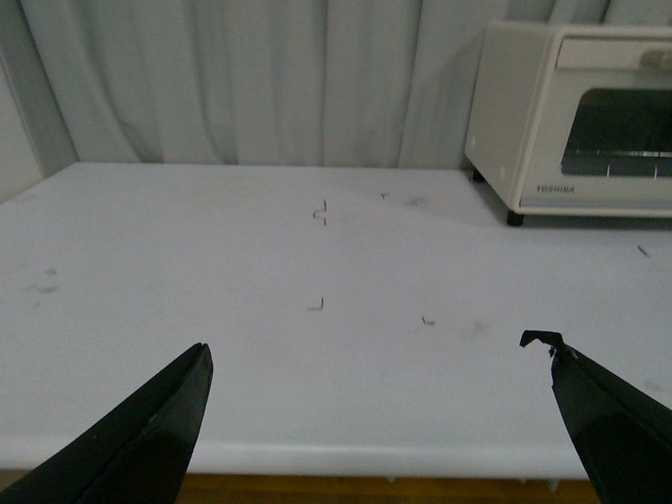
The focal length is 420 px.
Given the spot at pixel (x=143, y=393) and the spot at pixel (x=207, y=315), return the one farther from the camera.
The spot at pixel (x=207, y=315).
Which is the more faraway one, the spot at pixel (x=62, y=411) or the grey curtain near (x=243, y=74)? Write "not visible" for anything that's not in the picture.
The grey curtain near (x=243, y=74).
Where in the image do you see the oven, and how far from the camera (in mm)? Write "not visible" for anything that's not in the picture.
(x=572, y=121), 461 millimeters
Depth reading at the spot at pixel (x=37, y=70), in mm?
620 millimeters.
